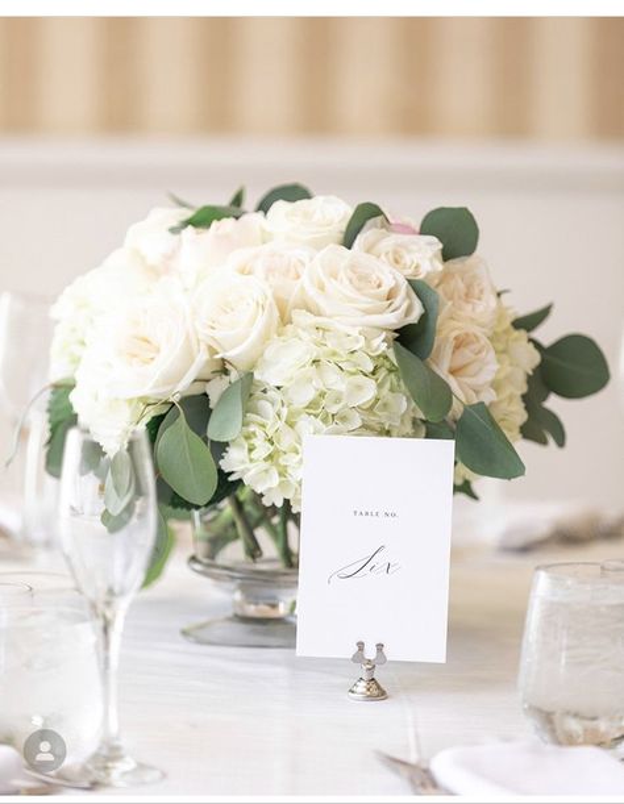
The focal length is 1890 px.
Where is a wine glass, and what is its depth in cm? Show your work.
Position in the image: (109, 567)
Edges: (88, 433), (117, 786)
Apparent size = sqrt((117 - 88)^2 + (786 - 433)^2) = 354 px
True size ≈ 21.1 cm
Distance = focal length * true size / apparent size = 1890 * 21.1 / 354 = 112.7 cm
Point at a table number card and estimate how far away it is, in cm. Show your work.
Position in the image: (375, 546)
Edges: (370, 654), (378, 438)
Apparent size = sqrt((378 - 370)^2 + (654 - 438)^2) = 216 px
True size ≈ 15.0 cm
Distance = focal length * true size / apparent size = 1890 * 15.0 / 216 = 131.2 cm
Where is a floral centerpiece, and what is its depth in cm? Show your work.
Position in the image: (296, 354)
Edges: (52, 366), (593, 342)
Apparent size = sqrt((593 - 52)^2 + (366 - 342)^2) = 542 px
True size ≈ 39.2 cm
Distance = focal length * true size / apparent size = 1890 * 39.2 / 542 = 136.7 cm
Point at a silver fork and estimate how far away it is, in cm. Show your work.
Position in the image: (414, 775)
Edges: (375, 752), (448, 795)
Apparent size = sqrt((448 - 375)^2 + (795 - 752)^2) = 85 px
True size ≈ 5.2 cm
Distance = focal length * true size / apparent size = 1890 * 5.2 / 85 = 115.6 cm
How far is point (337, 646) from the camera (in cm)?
131.7
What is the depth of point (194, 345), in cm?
134.8
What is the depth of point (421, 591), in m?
1.31
